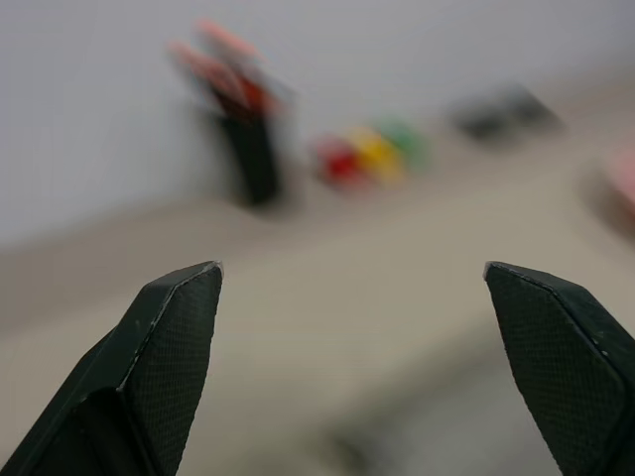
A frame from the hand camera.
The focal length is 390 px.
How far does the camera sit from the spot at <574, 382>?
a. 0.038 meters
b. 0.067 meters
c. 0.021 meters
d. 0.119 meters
b. 0.067 meters
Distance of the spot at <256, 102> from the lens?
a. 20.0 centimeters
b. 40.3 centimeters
b. 40.3 centimeters
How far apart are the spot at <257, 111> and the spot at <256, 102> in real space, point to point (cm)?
1.0 centimeters
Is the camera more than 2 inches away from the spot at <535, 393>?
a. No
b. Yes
b. Yes
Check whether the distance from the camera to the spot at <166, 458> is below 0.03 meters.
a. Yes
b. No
b. No
